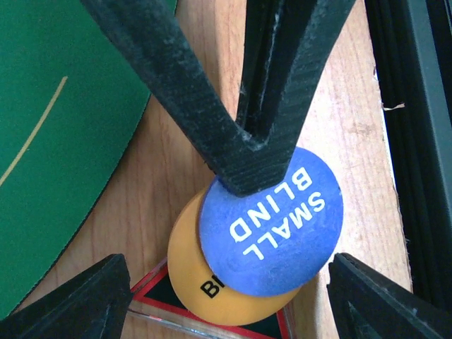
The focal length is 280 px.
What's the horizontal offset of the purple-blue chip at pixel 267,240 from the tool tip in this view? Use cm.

right by 1.2 centimeters

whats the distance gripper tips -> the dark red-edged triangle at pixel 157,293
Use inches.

1.1 inches

